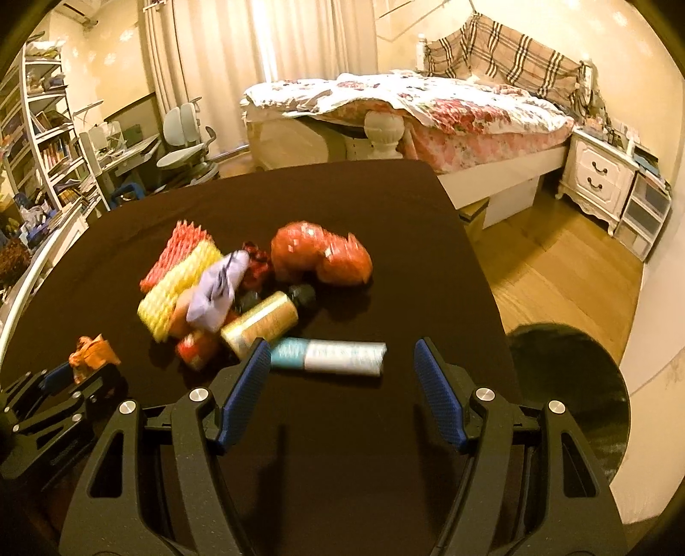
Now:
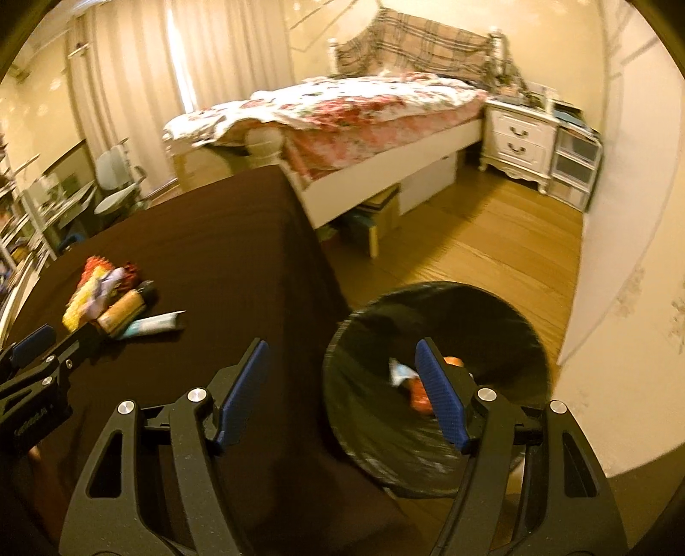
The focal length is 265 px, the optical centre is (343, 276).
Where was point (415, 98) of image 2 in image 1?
[518, 115]
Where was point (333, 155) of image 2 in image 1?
[443, 158]
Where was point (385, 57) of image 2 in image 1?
[476, 63]
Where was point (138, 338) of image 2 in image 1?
[291, 368]
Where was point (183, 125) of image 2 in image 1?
[267, 94]
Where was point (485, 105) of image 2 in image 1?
[571, 134]
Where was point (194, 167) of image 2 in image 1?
[270, 137]
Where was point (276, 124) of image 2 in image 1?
[403, 113]
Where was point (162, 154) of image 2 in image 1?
[235, 119]
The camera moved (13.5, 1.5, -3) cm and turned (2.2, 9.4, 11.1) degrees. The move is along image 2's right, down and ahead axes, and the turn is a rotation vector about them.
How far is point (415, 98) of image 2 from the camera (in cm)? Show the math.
Match in image 1: (518, 115)
Lens distortion: too large to triangulate
Depth by eye ≈ 87.7 cm
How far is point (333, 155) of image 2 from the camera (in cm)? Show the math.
Match in image 1: (443, 158)
Lens distortion: too large to triangulate
Depth by eye ≈ 75.0 cm
